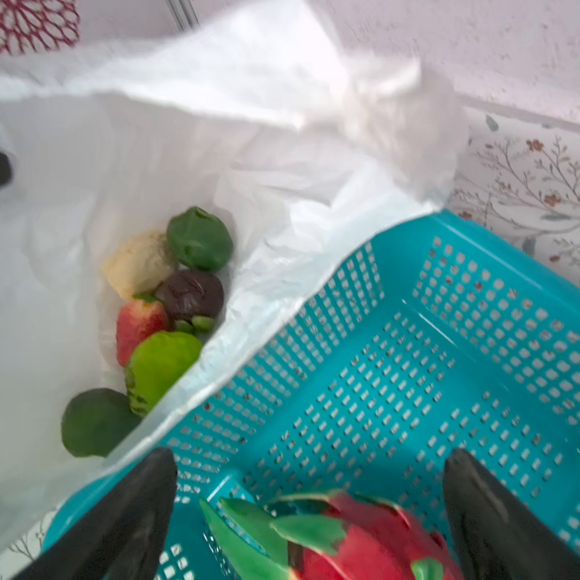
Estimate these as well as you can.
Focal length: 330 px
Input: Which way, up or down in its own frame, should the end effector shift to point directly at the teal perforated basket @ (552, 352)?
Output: It's down.
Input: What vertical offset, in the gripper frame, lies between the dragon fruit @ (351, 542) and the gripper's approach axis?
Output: 12 centimetres down in the tool frame.
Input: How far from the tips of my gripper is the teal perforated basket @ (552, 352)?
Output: Something like 22 centimetres.
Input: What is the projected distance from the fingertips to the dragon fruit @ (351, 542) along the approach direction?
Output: 4 centimetres along the approach axis.
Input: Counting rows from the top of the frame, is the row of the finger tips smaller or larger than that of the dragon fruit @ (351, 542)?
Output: The row number is smaller for the finger tips.
